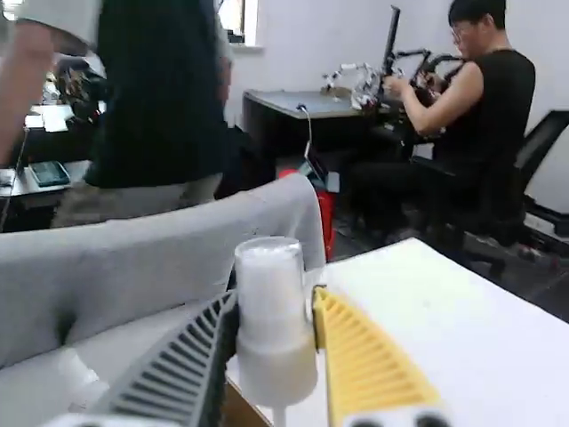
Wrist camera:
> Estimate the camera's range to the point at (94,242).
The depth is 0.44 m.
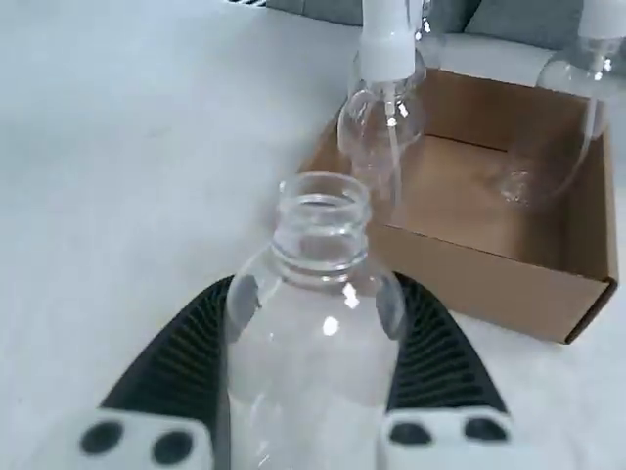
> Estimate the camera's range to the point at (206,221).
The depth is 0.32 m.
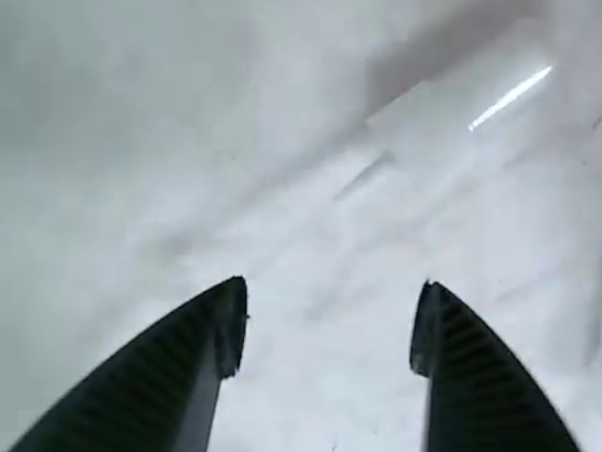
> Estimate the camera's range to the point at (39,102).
The depth is 0.15 m.
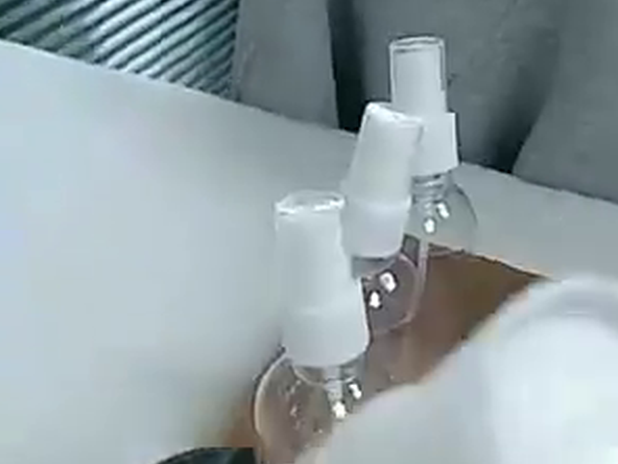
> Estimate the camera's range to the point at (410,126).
The depth is 0.28 m.
